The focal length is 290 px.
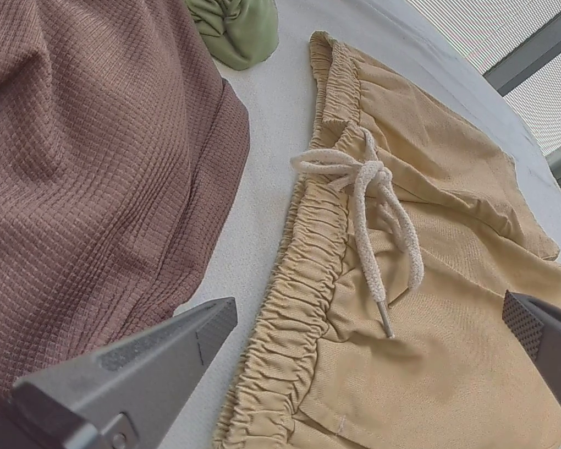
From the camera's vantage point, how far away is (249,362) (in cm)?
11.0

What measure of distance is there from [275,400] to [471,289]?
0.183 metres

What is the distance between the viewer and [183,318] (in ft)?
0.287

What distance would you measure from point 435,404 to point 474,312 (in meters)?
0.091

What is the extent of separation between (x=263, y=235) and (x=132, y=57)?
0.103 m

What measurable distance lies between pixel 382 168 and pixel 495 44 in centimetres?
143.8

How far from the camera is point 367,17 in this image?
36.0 centimetres

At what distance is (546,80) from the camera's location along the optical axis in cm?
88.6

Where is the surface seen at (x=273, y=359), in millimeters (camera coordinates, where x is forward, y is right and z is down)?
(114, -5, 53)

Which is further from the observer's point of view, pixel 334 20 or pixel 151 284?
pixel 334 20

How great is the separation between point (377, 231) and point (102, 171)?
0.136 meters

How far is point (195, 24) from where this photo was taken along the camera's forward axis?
164mm

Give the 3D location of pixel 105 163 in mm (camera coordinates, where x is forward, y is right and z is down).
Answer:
(94, -61, -18)

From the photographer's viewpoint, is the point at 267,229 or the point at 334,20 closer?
the point at 267,229

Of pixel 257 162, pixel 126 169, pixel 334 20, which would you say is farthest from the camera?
pixel 334 20

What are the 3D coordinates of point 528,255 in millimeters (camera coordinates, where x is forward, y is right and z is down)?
(251, 276, 51)

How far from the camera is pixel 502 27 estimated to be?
82.4 centimetres

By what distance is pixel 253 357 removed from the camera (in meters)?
0.112

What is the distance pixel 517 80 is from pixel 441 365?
147.3cm

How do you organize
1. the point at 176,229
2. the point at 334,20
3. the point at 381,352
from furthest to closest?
the point at 334,20
the point at 381,352
the point at 176,229

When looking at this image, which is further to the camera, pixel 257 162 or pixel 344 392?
pixel 257 162

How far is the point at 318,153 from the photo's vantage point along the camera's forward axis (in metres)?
0.152

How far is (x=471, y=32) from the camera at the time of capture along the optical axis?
897mm
